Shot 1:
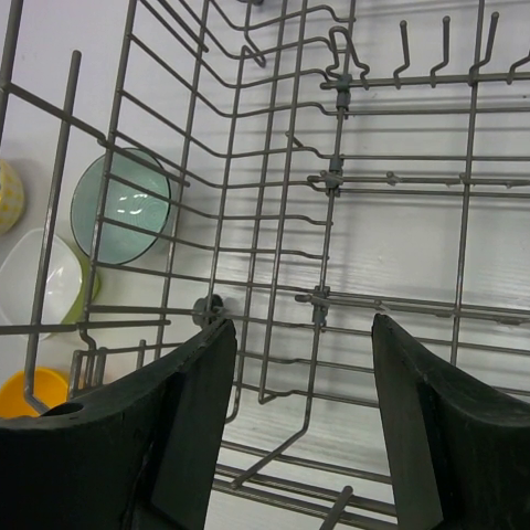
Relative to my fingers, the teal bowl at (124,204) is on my left.
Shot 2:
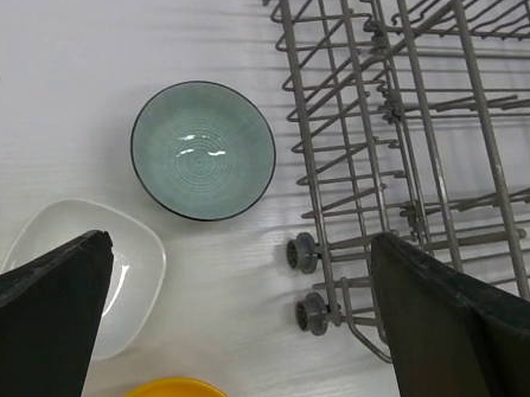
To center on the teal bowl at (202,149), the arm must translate left.
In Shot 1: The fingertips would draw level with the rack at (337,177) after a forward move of 20.8 cm.
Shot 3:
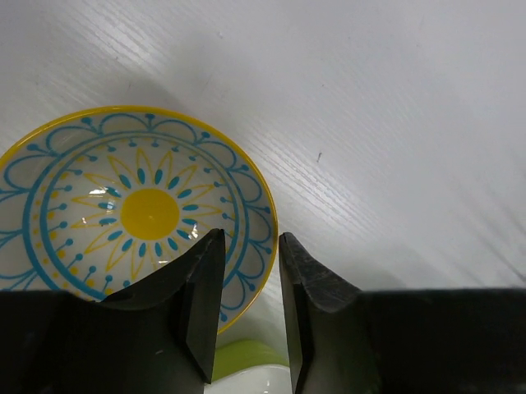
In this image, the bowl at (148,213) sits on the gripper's left.
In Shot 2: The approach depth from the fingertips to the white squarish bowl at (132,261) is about 10.3 cm.
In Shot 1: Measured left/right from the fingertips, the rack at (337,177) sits 2.1 cm to the right.
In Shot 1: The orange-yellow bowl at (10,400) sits 41.7 cm from the gripper's fingertips.
